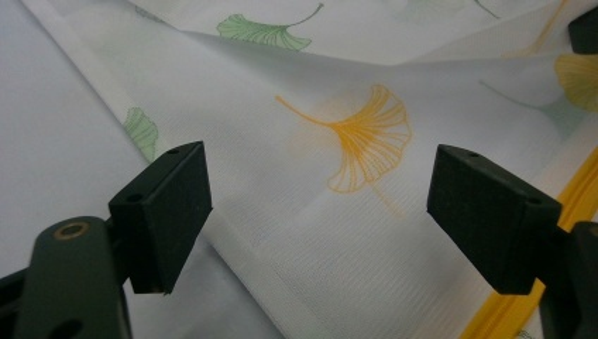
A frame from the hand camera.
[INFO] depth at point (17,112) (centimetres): 14.0
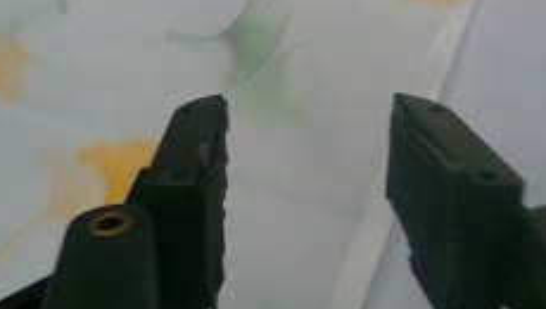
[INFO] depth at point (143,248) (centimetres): 6.7
